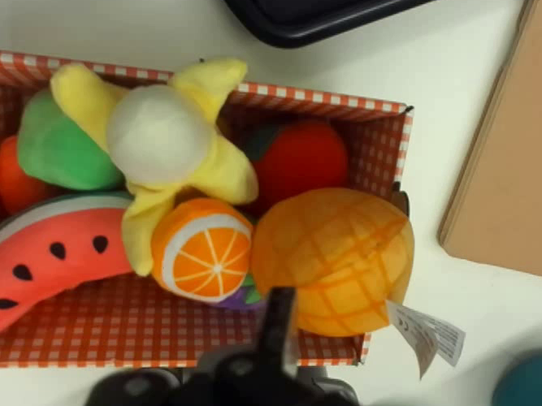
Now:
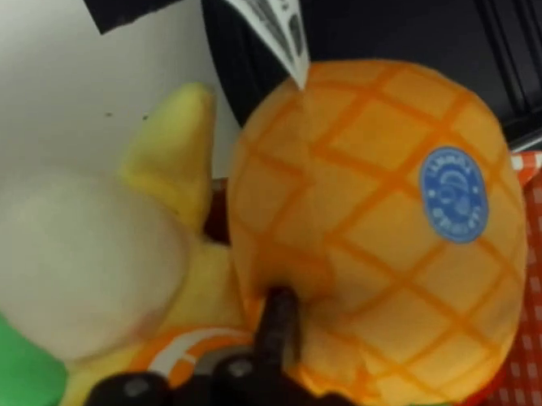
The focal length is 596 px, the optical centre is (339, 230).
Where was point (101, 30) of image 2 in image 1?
out of view
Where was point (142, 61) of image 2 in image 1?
out of view
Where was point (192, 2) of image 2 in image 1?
out of view
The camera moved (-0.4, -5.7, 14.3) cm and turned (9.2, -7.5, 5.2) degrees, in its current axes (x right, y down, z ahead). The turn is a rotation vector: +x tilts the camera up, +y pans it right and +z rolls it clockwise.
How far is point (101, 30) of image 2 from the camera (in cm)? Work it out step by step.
Match in image 1: out of view, so can't triangulate
Estimated depth ~ 26.4 cm
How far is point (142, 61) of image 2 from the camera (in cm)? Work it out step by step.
Match in image 1: out of view, so can't triangulate
Estimated depth ~ 26.9 cm
